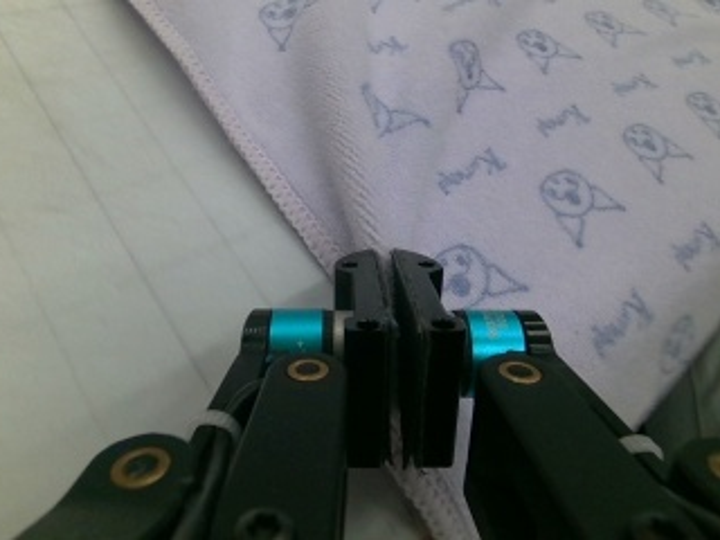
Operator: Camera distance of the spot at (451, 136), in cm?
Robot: Around 16 cm.
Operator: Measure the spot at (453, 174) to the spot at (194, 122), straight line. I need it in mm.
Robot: Around 75 mm.
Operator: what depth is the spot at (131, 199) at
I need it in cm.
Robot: Around 12 cm.
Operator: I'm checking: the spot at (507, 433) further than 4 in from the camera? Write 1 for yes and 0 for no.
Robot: 0
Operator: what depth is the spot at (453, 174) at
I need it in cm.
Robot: Around 15 cm.
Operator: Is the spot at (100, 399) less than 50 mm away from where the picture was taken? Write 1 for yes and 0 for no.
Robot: 0
